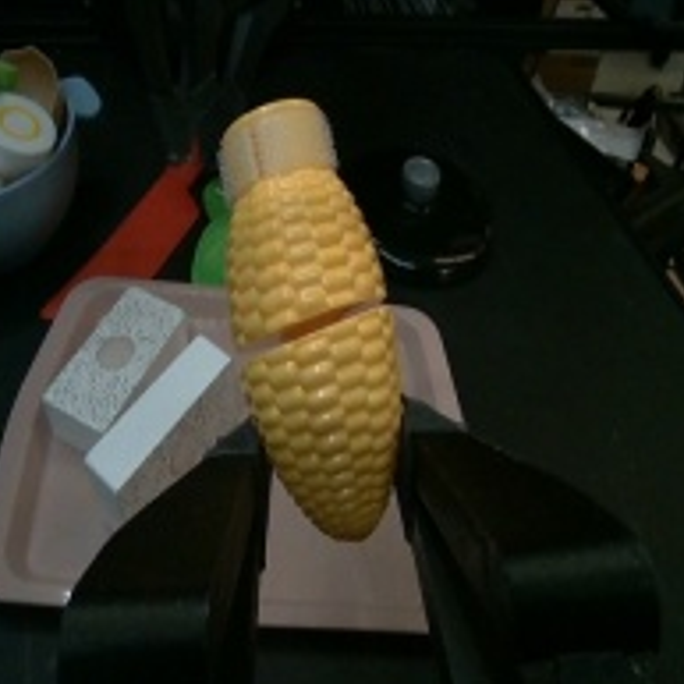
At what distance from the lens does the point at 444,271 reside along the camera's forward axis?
392 mm

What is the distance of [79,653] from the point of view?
0.068m

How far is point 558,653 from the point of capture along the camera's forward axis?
0.073 meters

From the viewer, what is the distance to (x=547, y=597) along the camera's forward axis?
0.239ft

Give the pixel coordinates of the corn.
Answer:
(317, 345)

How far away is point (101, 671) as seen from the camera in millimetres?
68

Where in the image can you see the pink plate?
[33,536]

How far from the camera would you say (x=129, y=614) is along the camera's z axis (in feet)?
0.228

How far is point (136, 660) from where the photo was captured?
6.8 centimetres
